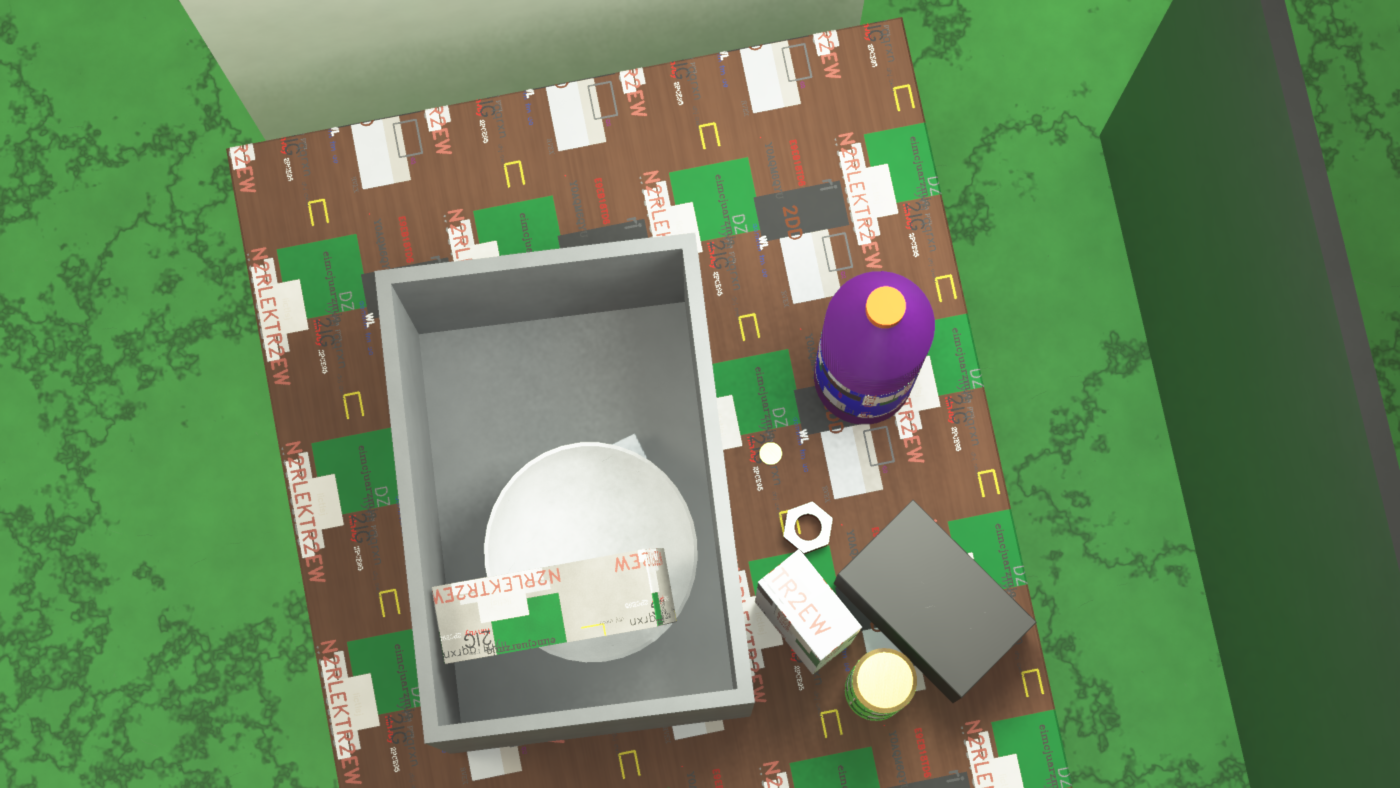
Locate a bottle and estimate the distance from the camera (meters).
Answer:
(872, 346), 2.157 meters

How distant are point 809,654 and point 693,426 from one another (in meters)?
0.256

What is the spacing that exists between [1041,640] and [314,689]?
0.803m

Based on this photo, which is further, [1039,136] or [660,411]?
[1039,136]

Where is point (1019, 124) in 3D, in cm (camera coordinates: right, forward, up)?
(36.4, 314.0, 30.7)

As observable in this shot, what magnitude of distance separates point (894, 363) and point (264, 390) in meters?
1.120

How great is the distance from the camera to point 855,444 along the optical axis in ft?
7.921

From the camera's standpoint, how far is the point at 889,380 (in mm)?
2197

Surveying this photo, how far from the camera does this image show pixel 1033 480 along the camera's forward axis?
10.079ft

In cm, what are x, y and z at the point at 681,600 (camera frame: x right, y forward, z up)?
(-1.6, 234.9, -17.6)

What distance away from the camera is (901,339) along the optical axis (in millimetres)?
2154

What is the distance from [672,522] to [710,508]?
49 mm

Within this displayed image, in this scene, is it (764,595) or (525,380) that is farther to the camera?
(525,380)

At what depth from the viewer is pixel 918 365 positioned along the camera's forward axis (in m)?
2.198

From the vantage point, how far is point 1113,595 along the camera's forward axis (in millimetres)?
3051

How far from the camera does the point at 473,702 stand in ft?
7.792

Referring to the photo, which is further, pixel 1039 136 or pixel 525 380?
pixel 1039 136

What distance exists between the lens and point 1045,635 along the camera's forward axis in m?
3.043

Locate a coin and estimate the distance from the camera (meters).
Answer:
(770, 453), 2.411 meters
